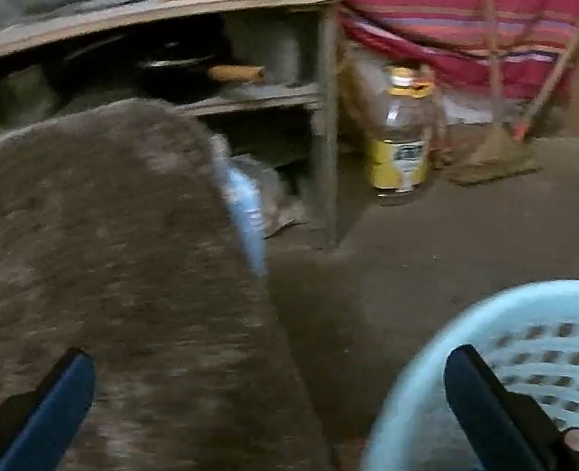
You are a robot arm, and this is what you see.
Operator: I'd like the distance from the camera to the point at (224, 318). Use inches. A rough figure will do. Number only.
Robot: 8
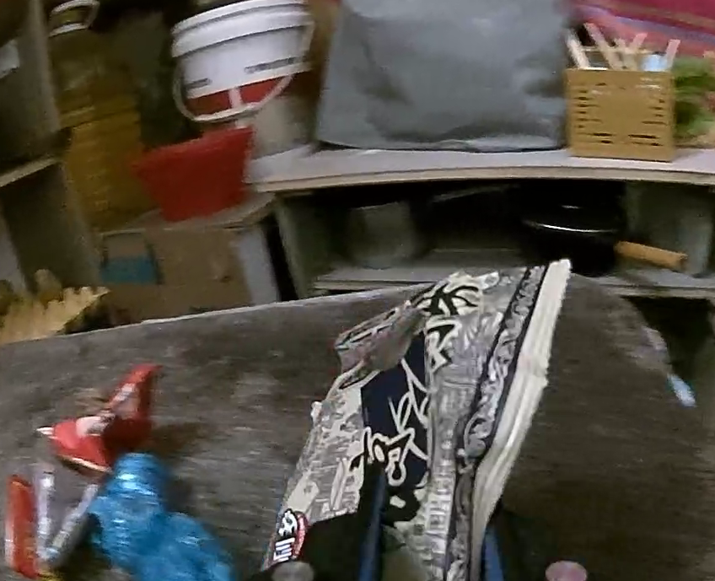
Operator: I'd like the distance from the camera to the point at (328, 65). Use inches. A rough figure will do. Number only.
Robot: 37
